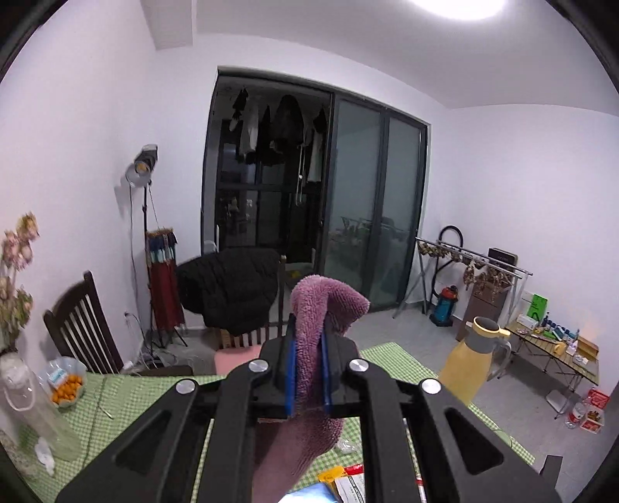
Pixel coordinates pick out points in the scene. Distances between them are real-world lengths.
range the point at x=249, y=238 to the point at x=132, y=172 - 2.42 m
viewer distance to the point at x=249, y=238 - 3.50 m
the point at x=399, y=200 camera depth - 2.39 m
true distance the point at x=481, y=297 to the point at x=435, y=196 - 1.31 m
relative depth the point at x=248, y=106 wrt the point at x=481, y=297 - 0.55 m
